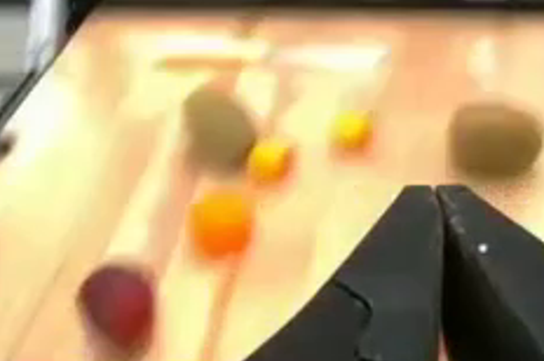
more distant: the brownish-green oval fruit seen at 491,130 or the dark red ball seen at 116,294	The brownish-green oval fruit.
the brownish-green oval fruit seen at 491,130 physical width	6.7cm.
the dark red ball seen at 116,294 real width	3.8cm.
